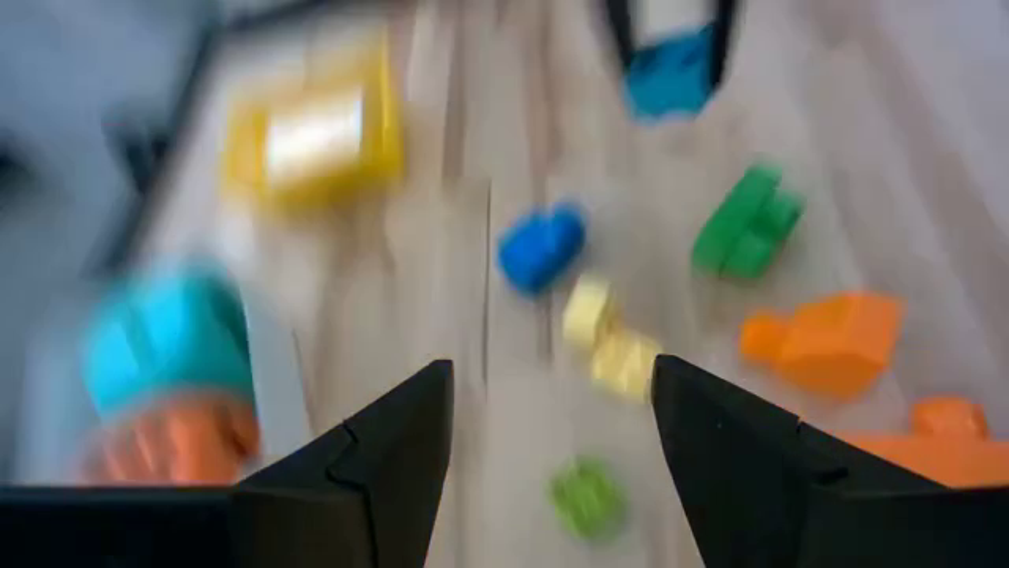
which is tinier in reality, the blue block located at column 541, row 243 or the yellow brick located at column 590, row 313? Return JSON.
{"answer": "yellow brick"}
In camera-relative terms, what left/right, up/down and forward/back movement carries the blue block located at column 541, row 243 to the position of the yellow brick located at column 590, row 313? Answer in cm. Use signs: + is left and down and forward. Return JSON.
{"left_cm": -2.5, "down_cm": 4.1, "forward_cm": -3.1}
